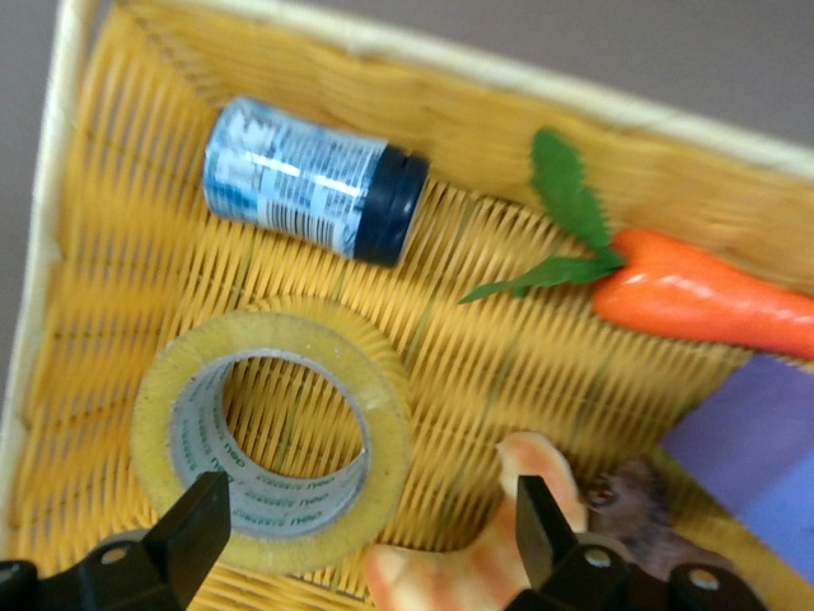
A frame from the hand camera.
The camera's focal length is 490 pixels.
Query: How far back from the lens is the peach striped toy at (477, 567)?
Result: 225 mm
Query: At what distance from the camera does the tape at (388, 433) appear?
Result: 193 mm
Query: For a straight-on approach to the peach striped toy at (477, 567), what lateral and vertical repositioning does the gripper need first?
Result: right 42 mm / down 66 mm
Query: how to center the jaws on the tape at (388, 433)? left or right, up or down, how much
Result: right 3 mm / up 7 mm
